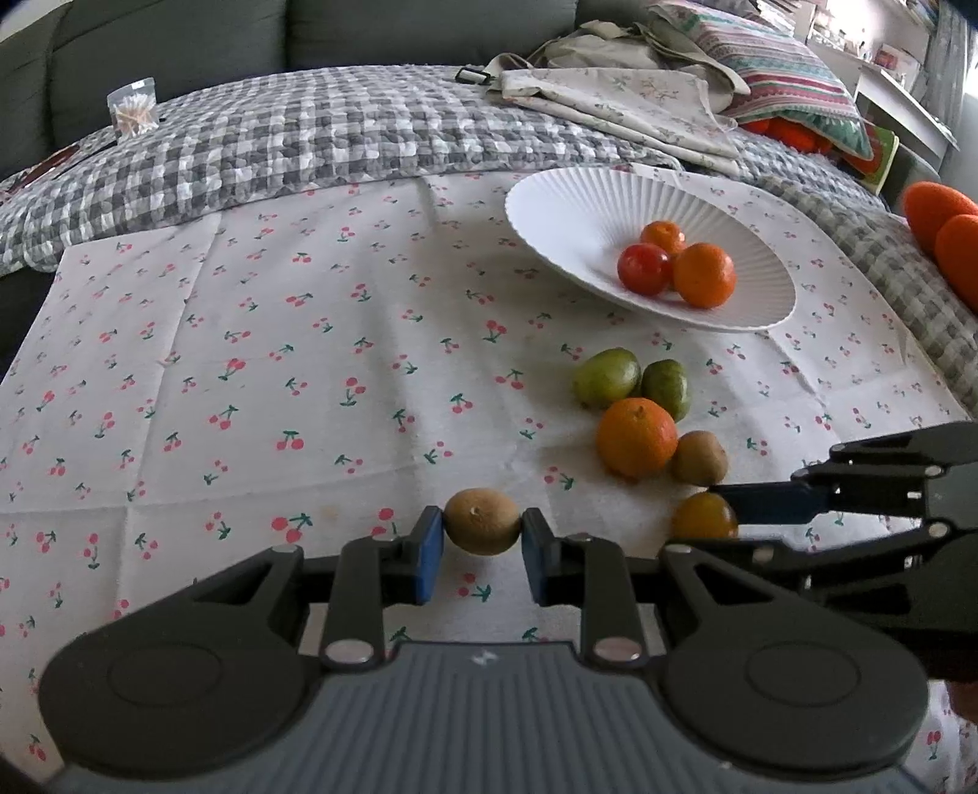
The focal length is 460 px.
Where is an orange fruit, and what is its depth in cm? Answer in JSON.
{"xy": [636, 439], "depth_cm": 18.9}
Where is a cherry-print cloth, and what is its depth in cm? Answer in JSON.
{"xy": [307, 367], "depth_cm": 23.4}
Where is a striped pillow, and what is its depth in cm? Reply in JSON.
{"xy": [786, 76], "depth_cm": 46.0}
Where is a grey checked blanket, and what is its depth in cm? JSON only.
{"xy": [256, 138], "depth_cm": 33.8}
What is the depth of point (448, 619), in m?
0.157
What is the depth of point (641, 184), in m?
0.343
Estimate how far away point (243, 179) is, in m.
0.335
